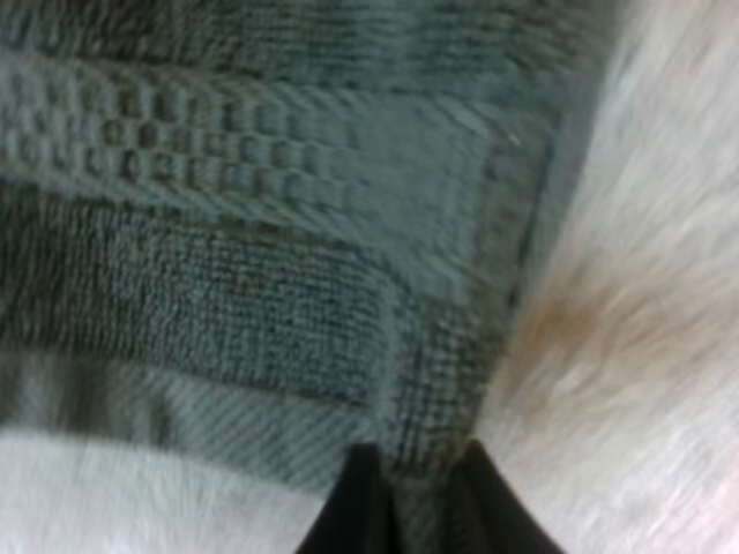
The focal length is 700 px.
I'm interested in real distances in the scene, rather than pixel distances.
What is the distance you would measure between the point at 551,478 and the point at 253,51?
9.4 centimetres

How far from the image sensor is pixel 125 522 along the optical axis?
0.134 meters

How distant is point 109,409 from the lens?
12.2 centimetres

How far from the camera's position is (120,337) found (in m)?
0.116

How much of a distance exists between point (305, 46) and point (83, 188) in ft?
0.131

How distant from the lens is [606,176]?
3.92 inches

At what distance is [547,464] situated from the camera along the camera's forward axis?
135mm

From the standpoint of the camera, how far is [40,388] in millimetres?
122

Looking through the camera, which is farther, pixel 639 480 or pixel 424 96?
pixel 639 480

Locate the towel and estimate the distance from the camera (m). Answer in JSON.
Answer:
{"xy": [230, 230], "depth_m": 0.104}

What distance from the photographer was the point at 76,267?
0.366 feet

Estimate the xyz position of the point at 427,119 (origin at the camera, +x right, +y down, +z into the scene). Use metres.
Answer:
(0.006, -0.023, 0.096)

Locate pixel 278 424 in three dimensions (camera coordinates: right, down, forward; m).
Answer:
(-0.018, 0.023, 0.118)

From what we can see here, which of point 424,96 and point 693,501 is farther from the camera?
point 693,501

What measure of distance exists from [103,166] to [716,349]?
4.05 inches

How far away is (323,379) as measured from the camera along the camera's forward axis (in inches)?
4.47

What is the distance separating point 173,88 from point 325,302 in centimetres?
3.8
